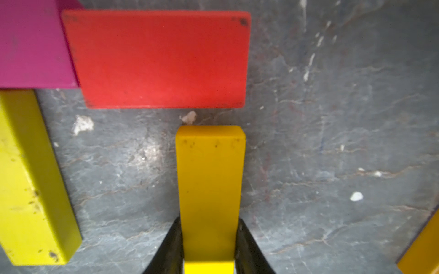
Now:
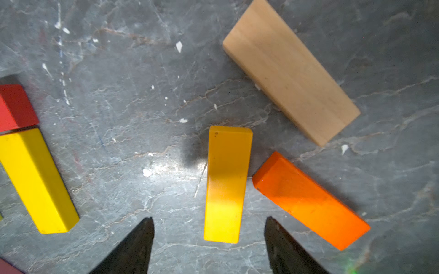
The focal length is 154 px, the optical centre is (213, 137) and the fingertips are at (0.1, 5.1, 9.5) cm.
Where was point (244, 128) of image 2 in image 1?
out of view
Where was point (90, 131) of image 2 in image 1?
[314, 128]
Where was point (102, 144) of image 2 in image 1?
[320, 151]
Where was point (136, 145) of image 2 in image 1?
[368, 160]
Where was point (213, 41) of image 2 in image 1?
out of view
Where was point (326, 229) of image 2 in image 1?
out of view
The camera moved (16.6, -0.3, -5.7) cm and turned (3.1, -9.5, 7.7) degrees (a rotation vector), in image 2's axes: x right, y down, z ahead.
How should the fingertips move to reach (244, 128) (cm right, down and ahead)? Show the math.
Same point in image 1: out of view, so can't triangulate
Depth by eye: about 10.8 cm
Right of the camera = (x - centre x) * depth / focal length = (244 - 213) * 10.8 / 154 = 2.2 cm
Down from the camera = (y - centre y) * depth / focal length = (128 - 137) * 10.8 / 154 = -0.6 cm
Offset = (right, down, depth) - fingertips = (2.2, -0.6, 10.8) - (0.1, 5.1, 9.5) = (2.1, -5.7, 1.3) cm
Between the fingers? no
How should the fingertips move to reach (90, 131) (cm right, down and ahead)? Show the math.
Same point in image 1: (314, 128)
Lens distortion: small
Without the rotation = (314, 128) rotated by (-3.1, 9.5, -7.7) degrees = (353, 119)
Disparity in x = 353 - 90 = 263 px
Pixels from centre = 353 - 213 = 140 px
Depth = (focal length * move right - pixels from centre * move ahead) / disparity = (154 * 16.6 - 140 * (-5.7)) / 263 = (2556.4 - (-798)) / 263 = 3354.4 / 263 = 12.8 cm
Right of the camera = (x - centre x) * depth / focal length = (90 - 213) * 12.8 / 154 = -10.2 cm
Down from the camera = (y - centre y) * depth / focal length = (131 - 137) * 12.8 / 154 = -0.5 cm
Offset = (right, down, depth) - fingertips = (-10.2, -0.5, 12.8) - (0.1, 5.1, 9.5) = (-10.3, -5.6, 3.3) cm
Between the fingers? no
